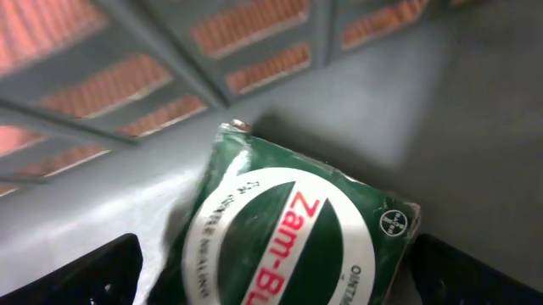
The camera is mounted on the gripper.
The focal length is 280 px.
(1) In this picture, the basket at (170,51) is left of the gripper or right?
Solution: left
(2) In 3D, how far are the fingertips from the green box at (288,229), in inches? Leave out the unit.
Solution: 0.8
